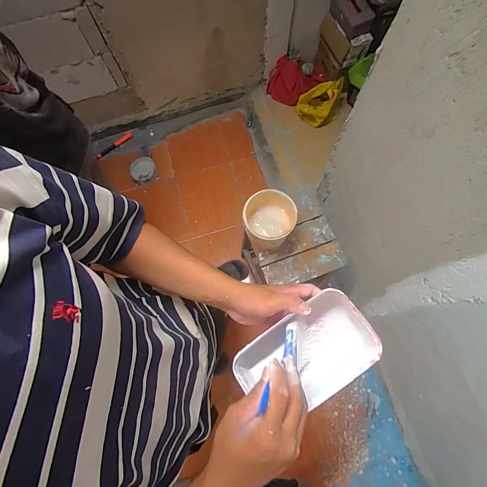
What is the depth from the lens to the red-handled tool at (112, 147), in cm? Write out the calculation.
Edges: (96, 158), (132, 133)
True size parallel to the image plane ≈ 25.9 cm
Size in pixels = √((132 - 96)² + (158 - 133)²) = 44 px
Focal length ≈ 290 px
Depth = focal length × true size / size in pixels = 290 × 25.9 / 44 = 170.7 cm
